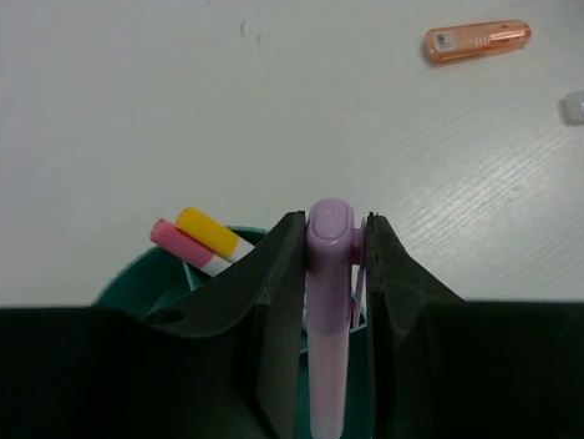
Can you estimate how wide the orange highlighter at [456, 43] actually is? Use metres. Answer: around 0.025 m
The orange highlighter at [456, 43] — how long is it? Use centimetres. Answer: around 8.6 cm
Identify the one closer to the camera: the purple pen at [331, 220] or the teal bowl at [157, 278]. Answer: the purple pen
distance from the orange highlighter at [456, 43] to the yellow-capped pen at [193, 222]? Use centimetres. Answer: around 24.4 cm
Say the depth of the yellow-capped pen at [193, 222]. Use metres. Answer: around 0.231 m
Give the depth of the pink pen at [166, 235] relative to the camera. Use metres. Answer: around 0.228 m
